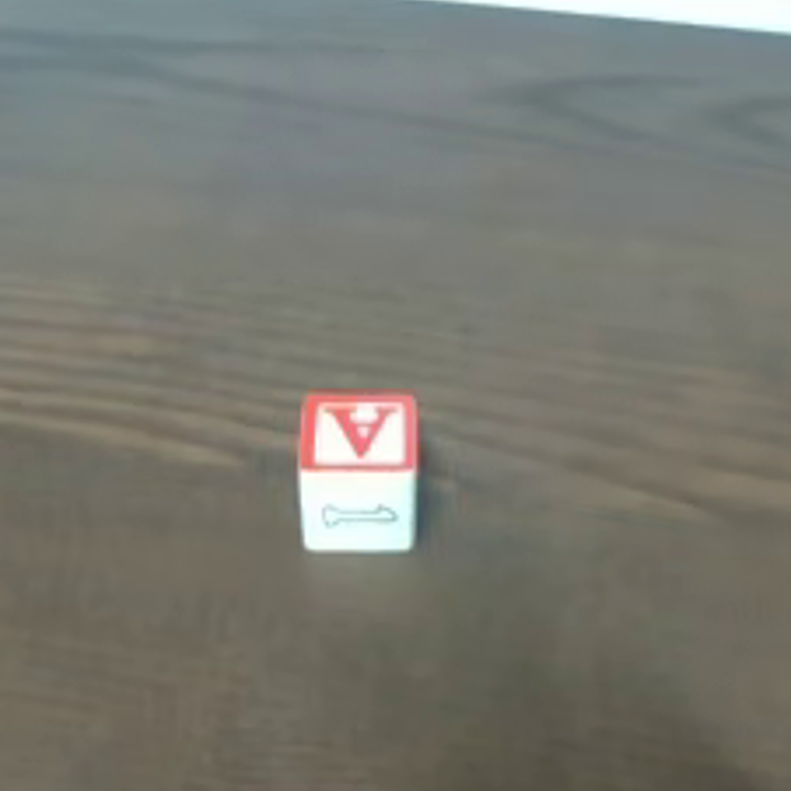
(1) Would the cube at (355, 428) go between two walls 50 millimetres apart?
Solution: Yes
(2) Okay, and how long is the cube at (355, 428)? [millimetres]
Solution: 42 millimetres
